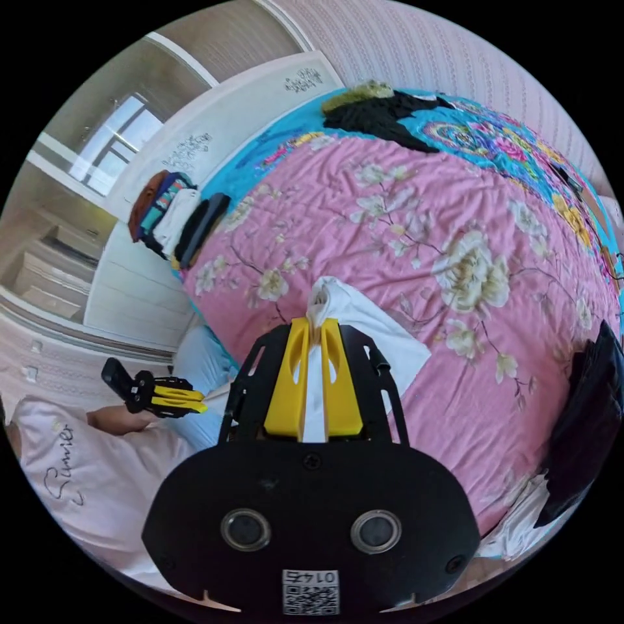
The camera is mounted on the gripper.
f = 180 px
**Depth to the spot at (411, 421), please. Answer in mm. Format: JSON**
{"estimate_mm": 280}

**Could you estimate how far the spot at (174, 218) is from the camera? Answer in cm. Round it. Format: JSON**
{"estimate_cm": 63}

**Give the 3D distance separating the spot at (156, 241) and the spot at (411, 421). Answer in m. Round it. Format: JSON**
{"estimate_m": 1.13}

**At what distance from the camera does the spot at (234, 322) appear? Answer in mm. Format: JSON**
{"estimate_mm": 511}

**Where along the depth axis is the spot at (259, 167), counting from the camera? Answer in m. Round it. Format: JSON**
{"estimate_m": 0.76}

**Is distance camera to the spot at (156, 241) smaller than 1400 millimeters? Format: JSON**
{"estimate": true}

